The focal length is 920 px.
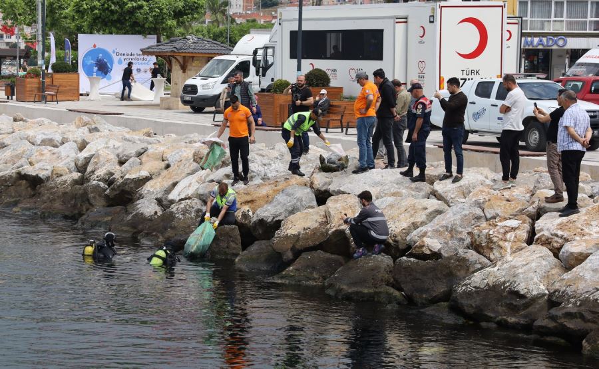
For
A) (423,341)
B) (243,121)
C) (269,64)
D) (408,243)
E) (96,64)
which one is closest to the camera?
(423,341)

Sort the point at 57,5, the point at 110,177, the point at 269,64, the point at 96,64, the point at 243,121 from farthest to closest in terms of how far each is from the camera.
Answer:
the point at 57,5, the point at 96,64, the point at 269,64, the point at 110,177, the point at 243,121

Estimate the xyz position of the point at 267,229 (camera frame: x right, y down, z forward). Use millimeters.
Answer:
(-616, 863, 17469)

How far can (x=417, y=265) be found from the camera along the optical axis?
14.3 meters

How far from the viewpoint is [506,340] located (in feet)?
40.6

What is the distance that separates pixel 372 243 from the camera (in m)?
15.1

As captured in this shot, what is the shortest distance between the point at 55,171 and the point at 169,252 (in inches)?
333

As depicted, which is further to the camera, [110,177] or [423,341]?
[110,177]

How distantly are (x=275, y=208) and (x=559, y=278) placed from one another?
6428mm

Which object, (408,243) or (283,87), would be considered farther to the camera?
(283,87)

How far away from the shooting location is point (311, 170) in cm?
1967

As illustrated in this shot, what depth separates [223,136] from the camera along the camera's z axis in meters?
24.0

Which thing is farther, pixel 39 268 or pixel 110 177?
pixel 110 177

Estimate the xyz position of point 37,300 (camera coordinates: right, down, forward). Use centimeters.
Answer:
(-399, 177, 1394)

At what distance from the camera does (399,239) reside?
15297mm

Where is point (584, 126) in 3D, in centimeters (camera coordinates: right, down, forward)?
(420, -85, 1347)

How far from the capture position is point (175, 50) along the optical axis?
3562cm

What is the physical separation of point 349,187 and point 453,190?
7.04ft

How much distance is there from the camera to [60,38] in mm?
67812

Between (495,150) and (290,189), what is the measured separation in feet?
13.9

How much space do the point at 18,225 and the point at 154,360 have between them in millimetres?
10652

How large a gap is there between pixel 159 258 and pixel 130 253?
155 cm

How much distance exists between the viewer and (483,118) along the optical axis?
21.8m
